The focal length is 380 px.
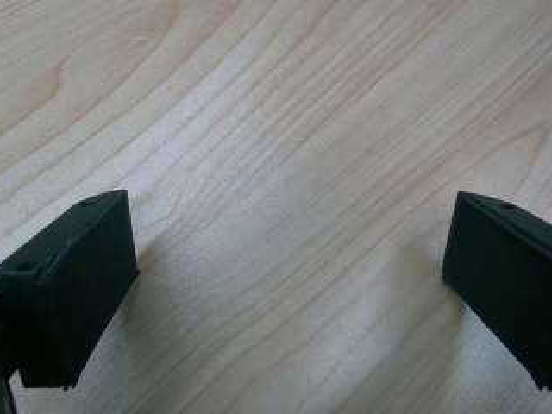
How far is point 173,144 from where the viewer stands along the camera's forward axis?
4.63 inches

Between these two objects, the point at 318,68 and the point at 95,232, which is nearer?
the point at 95,232

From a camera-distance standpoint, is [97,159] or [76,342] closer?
[76,342]

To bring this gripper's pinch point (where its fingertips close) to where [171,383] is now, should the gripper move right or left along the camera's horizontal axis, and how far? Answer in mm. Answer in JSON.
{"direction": "left", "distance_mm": 29}

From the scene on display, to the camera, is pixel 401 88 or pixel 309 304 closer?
pixel 309 304

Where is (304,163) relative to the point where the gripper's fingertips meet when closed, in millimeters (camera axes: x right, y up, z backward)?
(4, 21, -2)

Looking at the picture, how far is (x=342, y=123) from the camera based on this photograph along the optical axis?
0.405ft

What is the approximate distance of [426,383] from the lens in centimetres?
9.1

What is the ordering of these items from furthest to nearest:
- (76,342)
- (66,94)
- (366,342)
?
1. (66,94)
2. (366,342)
3. (76,342)

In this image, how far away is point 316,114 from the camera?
0.409 feet

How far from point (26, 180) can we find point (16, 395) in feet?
0.202

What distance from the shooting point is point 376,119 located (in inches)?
4.90

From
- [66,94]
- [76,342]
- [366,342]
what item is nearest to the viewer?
[76,342]

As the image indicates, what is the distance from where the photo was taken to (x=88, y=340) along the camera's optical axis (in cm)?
6.8

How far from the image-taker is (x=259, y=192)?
11.1 cm

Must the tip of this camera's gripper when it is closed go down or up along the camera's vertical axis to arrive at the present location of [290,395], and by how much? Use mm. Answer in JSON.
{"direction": "down", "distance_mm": 37}

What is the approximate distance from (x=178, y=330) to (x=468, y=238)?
72mm

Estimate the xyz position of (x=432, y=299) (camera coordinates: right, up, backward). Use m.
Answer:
(0.041, -0.024, -0.100)

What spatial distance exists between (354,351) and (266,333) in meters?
0.022

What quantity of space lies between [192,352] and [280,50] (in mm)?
106

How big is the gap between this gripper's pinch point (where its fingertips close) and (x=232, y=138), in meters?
0.035

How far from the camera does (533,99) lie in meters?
0.131

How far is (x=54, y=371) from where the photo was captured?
2.41 inches

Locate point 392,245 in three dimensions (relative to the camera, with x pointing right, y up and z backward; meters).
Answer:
(0.032, -0.011, -0.106)

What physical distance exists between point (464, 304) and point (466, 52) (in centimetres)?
9.4

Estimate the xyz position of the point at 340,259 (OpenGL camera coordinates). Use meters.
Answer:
(0.018, -0.014, -0.103)

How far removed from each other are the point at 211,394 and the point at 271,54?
0.366ft
